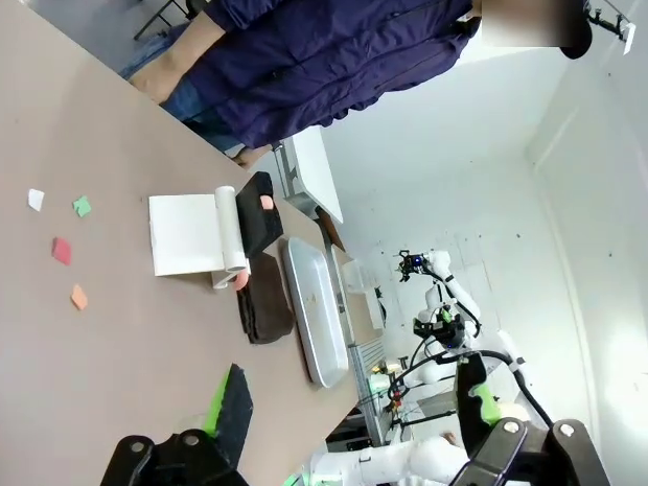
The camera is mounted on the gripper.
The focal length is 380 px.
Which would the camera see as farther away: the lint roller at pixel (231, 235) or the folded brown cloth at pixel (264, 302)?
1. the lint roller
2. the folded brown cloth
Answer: 2
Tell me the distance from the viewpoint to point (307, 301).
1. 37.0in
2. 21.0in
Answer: 1
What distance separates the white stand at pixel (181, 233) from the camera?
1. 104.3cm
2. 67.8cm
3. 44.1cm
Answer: 3
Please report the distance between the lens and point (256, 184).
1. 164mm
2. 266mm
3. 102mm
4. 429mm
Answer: 4
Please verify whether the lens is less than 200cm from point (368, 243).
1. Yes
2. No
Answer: 2
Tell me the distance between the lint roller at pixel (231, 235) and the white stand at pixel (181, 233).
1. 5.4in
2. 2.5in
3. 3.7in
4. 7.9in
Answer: 2
